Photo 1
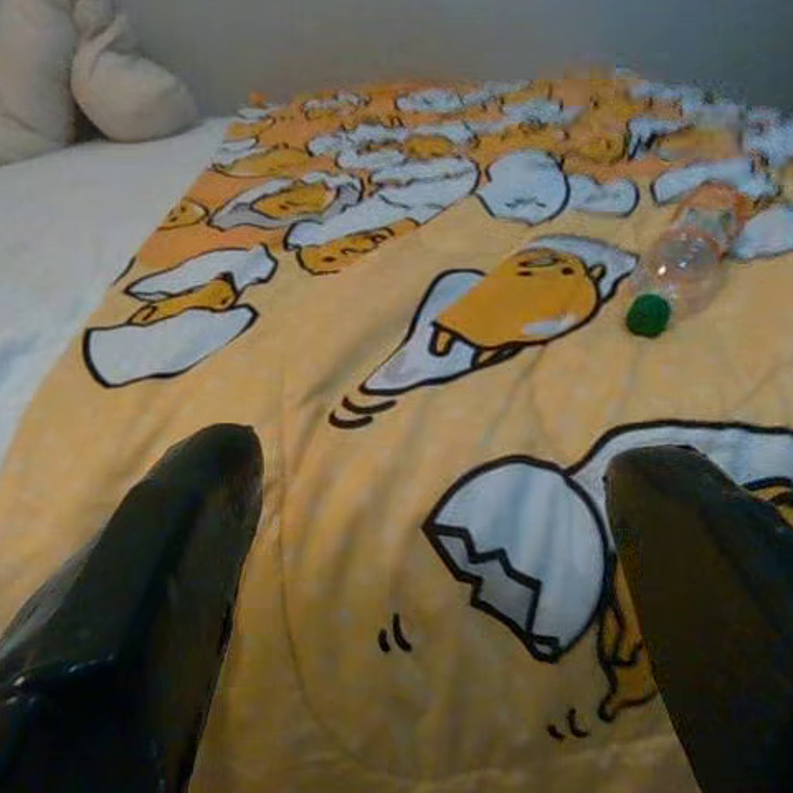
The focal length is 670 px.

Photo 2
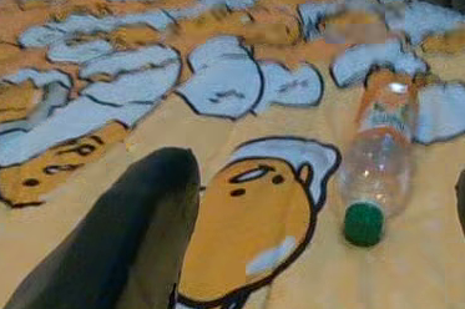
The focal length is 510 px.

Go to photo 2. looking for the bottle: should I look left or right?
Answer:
right
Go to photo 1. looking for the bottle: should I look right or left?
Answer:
right
